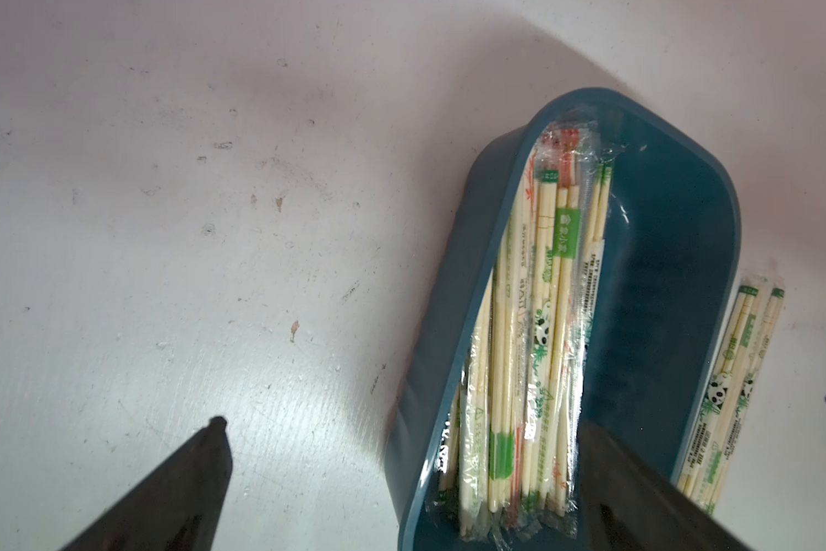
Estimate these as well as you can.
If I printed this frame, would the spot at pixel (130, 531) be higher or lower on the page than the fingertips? Lower.
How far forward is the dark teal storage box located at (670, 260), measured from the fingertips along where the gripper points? 15.1 cm.
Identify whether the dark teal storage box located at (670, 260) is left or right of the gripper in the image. Right.
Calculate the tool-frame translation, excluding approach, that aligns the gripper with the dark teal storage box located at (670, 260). Right by 18.1 cm, down by 3.4 cm.
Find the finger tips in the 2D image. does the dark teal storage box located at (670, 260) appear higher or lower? Higher.
